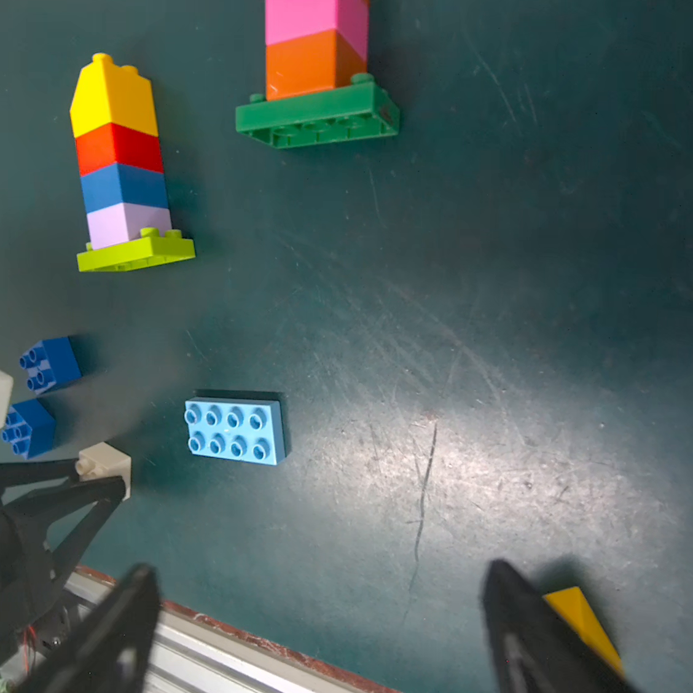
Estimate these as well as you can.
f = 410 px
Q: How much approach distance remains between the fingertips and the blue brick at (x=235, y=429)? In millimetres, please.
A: 130 millimetres.
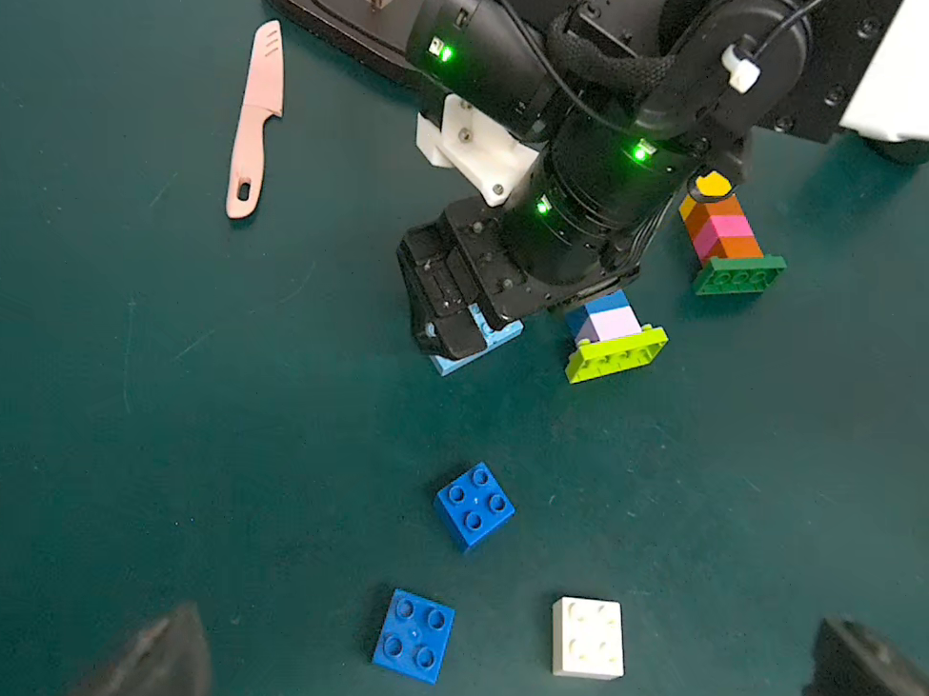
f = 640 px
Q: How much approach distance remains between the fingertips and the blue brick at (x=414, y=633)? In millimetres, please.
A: 146 millimetres.
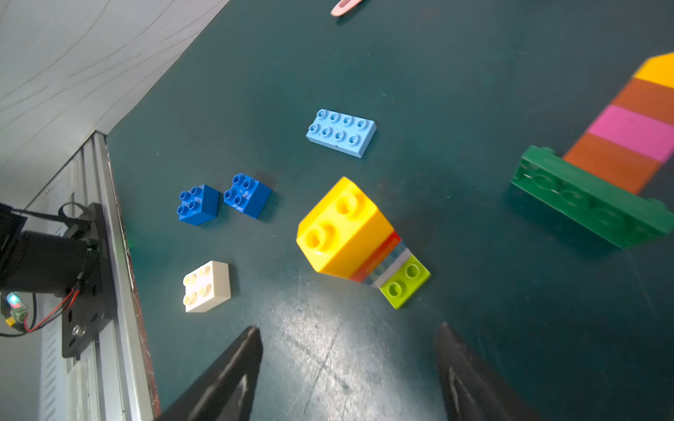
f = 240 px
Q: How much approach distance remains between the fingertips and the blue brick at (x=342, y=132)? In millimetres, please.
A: 160 millimetres.
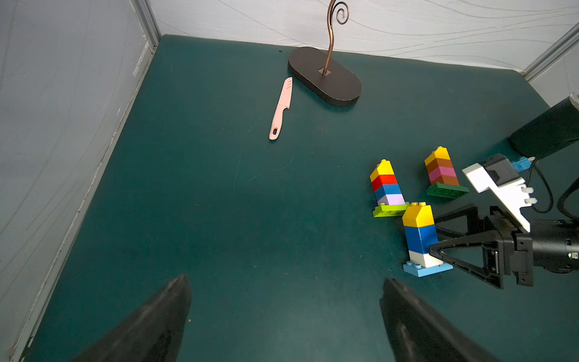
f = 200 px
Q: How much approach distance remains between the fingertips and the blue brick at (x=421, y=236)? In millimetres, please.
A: 177 millimetres.
